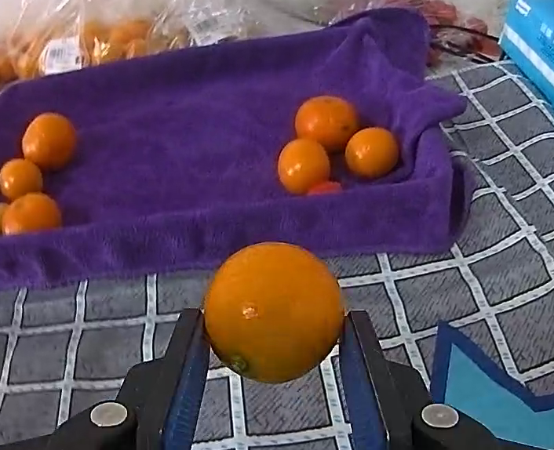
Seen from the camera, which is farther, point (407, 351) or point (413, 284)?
point (413, 284)

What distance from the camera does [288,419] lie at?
0.198m

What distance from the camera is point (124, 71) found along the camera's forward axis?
38.4cm

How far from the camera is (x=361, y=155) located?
283 mm

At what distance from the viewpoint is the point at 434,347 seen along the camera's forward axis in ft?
0.702

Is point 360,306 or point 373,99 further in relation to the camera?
point 373,99

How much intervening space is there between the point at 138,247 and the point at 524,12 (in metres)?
0.340

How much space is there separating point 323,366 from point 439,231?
9.5cm

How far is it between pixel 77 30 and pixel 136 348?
348 mm

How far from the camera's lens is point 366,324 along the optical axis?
0.109m

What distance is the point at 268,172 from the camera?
1.013 feet

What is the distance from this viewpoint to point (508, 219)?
25.1 cm

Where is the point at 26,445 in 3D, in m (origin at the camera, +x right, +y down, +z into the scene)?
(-0.045, 0.040, 0.073)

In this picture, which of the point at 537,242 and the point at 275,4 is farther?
the point at 275,4

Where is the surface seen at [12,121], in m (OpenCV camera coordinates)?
(-0.222, -0.085, 0.358)

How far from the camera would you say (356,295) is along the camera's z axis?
0.785ft

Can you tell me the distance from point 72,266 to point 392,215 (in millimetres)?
177

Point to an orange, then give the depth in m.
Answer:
[274, 310], 0.105 m
